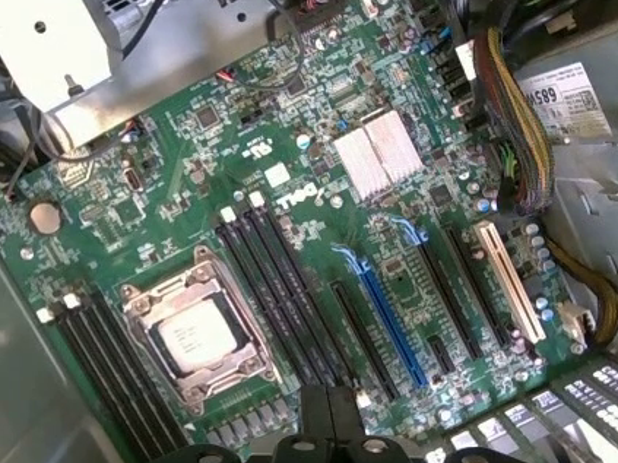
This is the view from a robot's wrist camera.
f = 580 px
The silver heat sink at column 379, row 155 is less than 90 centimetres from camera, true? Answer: Yes.
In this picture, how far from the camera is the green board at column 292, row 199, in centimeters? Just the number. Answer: 37.1
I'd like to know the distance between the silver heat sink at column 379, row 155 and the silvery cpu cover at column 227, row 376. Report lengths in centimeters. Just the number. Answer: 17.4
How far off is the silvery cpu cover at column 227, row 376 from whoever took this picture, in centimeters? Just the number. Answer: 37.8
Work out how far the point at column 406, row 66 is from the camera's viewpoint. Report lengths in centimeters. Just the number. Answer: 36.4
